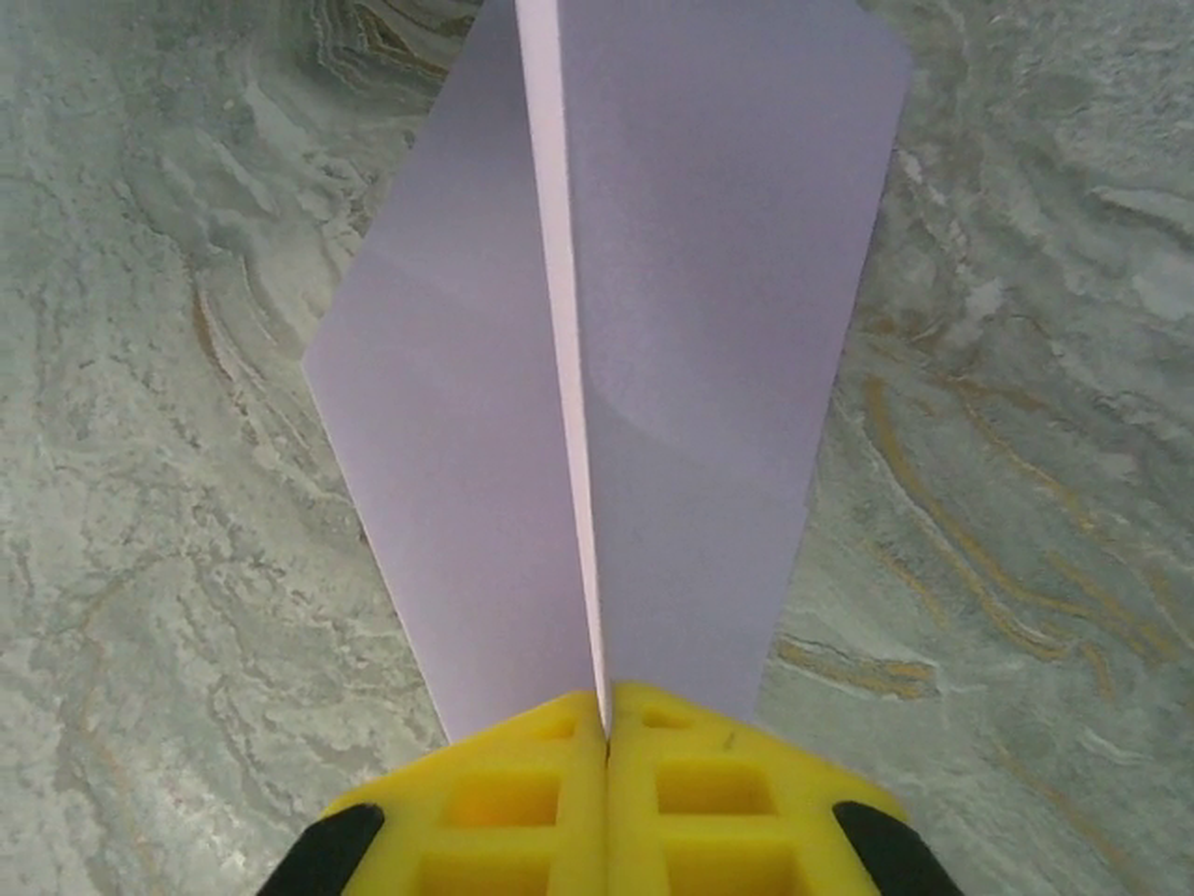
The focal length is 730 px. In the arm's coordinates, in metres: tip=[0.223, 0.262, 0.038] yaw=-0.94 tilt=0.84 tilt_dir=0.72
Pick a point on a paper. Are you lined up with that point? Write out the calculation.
Paper: at (635, 280)
Where the gripper would land, going straight down: (622, 729)
Error right in the picture ≈ 0.005 m
Error up in the picture ≈ 0.078 m
Picture right, in the arm's axes = (cos(yaw), sin(yaw)) = (cos(-0.94), sin(-0.94)) = (0.590, -0.808)
Picture up, in the arm's axes = (-sin(yaw), cos(yaw)) = (0.808, 0.590)
Move = error right * picture right + error up * picture up = 0.005 * (0.590, -0.808) + 0.078 * (0.808, 0.590) = (0.066, 0.042) m
Target = tip + move = (0.223, 0.262) + (0.066, 0.042) = (0.289, 0.304) m
Distance to move = sqrt(0.066^2 + 0.042^2) = 0.078 m
Lined up (within 0.02 m)? 0.078 >= 0.02, so no
